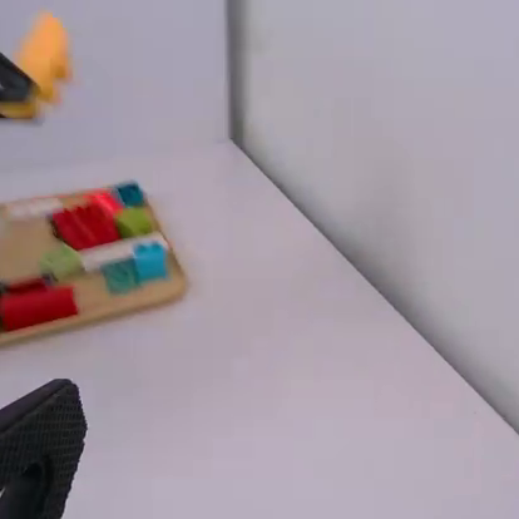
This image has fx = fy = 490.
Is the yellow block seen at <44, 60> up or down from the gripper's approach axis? up
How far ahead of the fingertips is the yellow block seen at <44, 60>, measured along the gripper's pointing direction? 9.3 inches
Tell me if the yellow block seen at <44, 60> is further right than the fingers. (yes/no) no
